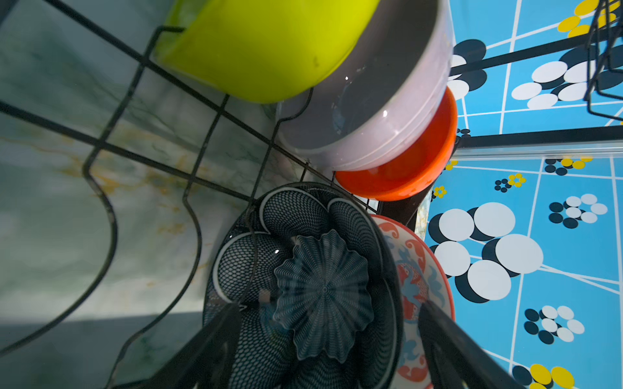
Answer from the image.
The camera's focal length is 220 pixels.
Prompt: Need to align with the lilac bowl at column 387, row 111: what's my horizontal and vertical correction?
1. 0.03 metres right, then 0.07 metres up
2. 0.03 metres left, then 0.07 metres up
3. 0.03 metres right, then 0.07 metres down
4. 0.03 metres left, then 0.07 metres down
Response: 1

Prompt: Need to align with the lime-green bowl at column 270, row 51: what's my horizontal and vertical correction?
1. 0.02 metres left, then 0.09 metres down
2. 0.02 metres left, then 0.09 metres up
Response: 2

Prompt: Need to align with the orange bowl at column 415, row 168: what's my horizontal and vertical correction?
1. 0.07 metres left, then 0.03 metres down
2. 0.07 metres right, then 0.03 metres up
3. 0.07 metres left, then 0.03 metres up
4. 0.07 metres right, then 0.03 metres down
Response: 2

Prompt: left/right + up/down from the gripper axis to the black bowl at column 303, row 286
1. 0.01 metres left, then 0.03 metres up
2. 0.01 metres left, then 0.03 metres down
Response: 2

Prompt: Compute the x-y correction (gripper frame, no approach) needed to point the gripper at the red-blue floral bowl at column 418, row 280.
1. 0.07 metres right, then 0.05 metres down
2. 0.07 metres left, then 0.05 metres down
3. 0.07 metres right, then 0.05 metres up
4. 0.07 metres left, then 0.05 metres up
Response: 1

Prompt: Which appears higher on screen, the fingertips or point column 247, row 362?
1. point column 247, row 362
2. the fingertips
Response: 2

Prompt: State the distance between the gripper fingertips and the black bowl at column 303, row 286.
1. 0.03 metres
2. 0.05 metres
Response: 2

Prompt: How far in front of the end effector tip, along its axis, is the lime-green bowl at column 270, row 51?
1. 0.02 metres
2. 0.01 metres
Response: 1

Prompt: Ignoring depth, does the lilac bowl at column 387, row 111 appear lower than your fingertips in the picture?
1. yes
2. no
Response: 2

